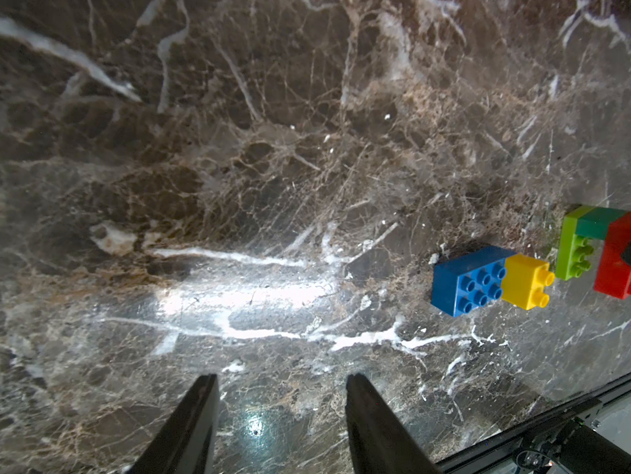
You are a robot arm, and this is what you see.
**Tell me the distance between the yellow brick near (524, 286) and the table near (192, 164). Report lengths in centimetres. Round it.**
Best guess: 23 cm.

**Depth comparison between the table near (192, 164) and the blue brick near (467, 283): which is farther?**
The blue brick lies farther out.

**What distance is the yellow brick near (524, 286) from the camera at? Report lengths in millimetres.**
187 mm.

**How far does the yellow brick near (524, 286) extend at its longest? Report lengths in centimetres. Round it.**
Looks like 3 cm.

